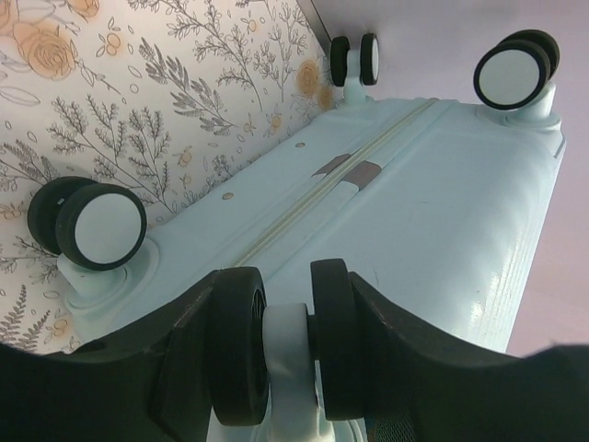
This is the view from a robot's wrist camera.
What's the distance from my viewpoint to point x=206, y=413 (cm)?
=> The camera is 10.6 centimetres from point x=206, y=413.
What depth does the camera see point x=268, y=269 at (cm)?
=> Approximately 24.8 centimetres.
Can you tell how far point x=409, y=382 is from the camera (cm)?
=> Around 6.2 centimetres.
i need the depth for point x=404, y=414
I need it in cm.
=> 6.6 centimetres or so.
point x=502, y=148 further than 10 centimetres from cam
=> Yep
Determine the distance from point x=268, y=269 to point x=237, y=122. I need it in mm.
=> approx 159 millimetres
